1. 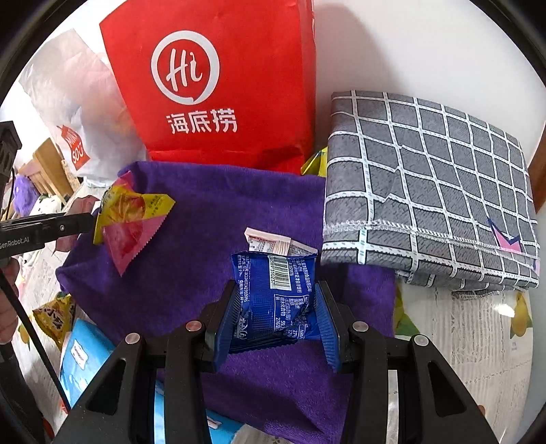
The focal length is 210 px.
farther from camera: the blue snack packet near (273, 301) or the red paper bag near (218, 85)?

the red paper bag

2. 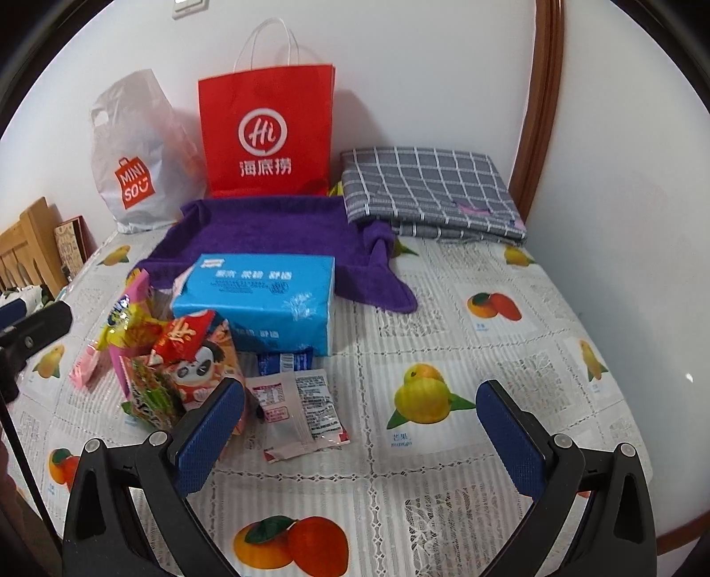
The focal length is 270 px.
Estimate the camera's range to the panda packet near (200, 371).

17.5 cm

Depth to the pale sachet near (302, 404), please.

18.6 cm

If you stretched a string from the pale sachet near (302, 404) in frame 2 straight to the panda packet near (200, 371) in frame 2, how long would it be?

8.2 cm

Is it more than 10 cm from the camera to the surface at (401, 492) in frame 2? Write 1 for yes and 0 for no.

1

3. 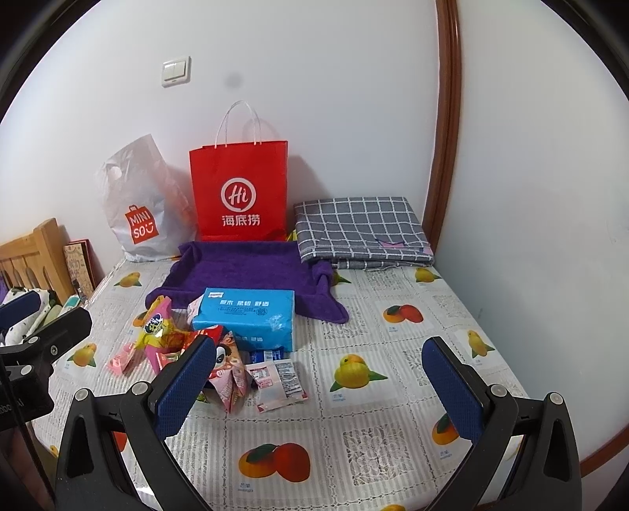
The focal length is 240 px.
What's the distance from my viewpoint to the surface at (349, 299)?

46.5 cm

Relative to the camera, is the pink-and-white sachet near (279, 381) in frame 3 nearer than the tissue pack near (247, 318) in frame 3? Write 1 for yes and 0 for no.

1

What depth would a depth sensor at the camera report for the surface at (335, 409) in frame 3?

27.2 cm

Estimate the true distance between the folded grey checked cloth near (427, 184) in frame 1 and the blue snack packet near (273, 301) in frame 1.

17.1 cm

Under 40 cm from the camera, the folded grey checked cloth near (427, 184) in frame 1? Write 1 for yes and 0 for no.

1

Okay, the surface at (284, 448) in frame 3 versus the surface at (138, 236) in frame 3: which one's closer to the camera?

the surface at (284, 448) in frame 3

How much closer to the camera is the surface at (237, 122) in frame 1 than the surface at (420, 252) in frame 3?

38.9 cm

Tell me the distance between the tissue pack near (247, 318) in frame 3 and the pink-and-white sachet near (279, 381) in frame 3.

10.1 cm

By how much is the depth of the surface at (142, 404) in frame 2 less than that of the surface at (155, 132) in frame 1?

6.4 cm

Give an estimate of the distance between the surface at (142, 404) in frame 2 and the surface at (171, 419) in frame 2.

2.7 cm

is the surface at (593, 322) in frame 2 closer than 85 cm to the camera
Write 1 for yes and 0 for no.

1

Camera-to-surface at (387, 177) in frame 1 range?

16.0 cm

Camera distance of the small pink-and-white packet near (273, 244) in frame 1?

17.0 cm

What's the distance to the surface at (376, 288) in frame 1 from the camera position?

13.1 cm

